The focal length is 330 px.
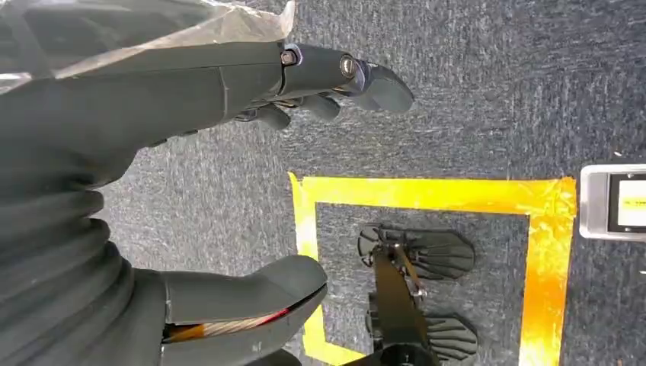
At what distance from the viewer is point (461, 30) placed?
561 millimetres

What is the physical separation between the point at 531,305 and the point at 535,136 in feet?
1.004

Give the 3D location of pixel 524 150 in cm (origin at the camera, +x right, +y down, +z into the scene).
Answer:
(33.1, -5.8, 54.8)

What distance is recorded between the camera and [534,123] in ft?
1.750

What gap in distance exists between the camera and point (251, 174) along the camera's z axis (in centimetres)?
87.7

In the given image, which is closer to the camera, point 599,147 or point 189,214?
point 599,147

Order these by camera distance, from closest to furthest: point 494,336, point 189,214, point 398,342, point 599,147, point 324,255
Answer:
point 398,342 < point 599,147 < point 494,336 < point 324,255 < point 189,214

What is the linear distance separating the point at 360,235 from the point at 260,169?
319mm

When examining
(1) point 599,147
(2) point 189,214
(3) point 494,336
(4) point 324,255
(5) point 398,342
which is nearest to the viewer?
(5) point 398,342

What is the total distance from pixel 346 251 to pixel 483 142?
38.0 centimetres

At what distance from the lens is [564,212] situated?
0.537 metres

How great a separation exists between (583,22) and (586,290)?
1.407ft

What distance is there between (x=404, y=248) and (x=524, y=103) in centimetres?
34.1

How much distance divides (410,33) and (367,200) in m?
0.342

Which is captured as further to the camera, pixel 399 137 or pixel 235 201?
pixel 235 201

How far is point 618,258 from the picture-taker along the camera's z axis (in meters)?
0.516

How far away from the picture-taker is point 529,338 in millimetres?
600

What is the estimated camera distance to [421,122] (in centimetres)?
62.4

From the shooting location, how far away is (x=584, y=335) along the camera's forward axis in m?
0.559

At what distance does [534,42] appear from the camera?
514 mm

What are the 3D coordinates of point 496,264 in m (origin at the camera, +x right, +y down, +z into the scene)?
(0.312, 0.149, 0.604)

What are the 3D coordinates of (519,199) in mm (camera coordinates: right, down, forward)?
(332, 25, 566)

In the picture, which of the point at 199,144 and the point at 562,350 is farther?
the point at 199,144
